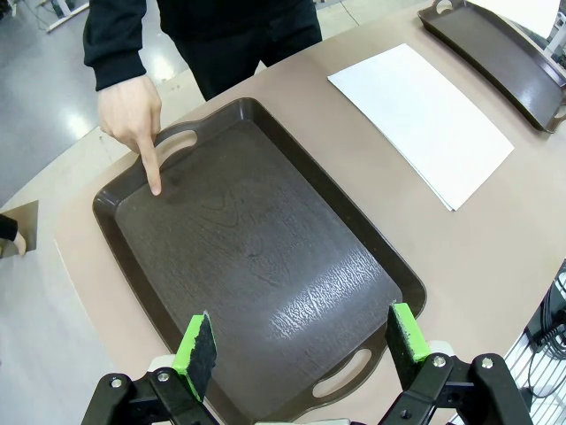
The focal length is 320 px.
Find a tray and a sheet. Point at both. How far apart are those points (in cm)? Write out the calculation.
Tray: at (265, 258), depth ≈ 39.5 cm
Sheet: at (421, 119), depth ≈ 47.9 cm
Gap across the image ≈ 33.0 cm
Depth gap = 47.9 − 39.5 = 8.4 cm
Total distance = √(gap across the image² + depth gap²) = √(33.0² + 8.4²) = 34.1 cm
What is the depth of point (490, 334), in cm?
36.0
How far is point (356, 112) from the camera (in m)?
0.480
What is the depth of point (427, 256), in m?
0.400
